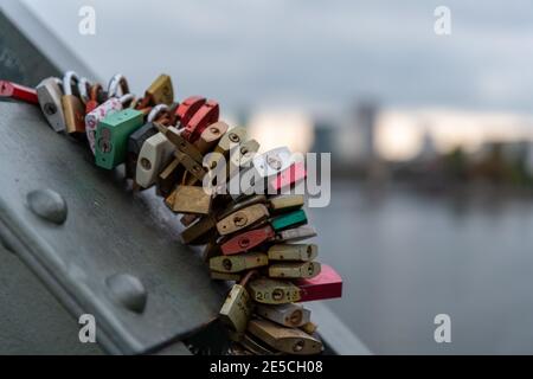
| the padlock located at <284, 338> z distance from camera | 73.9 centimetres. |
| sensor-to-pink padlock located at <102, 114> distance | 78.0 centimetres. |
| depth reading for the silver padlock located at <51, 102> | 78.7 centimetres. |
